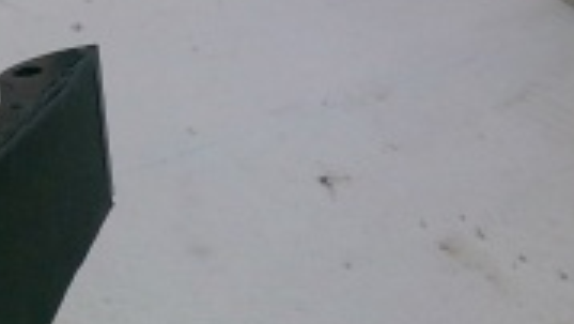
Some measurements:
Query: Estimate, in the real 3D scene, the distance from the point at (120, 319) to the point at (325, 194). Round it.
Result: 9 cm
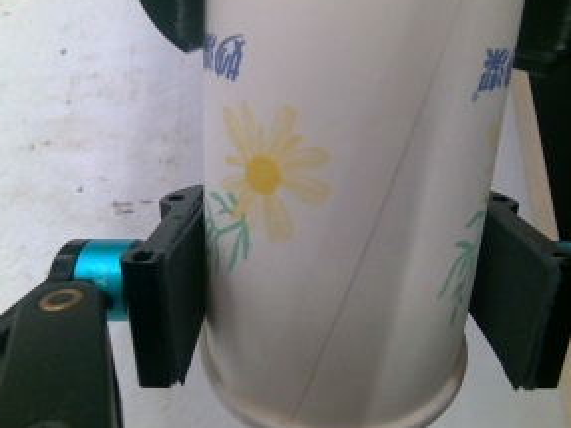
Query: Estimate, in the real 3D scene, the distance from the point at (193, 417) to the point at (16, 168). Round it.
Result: 13 cm
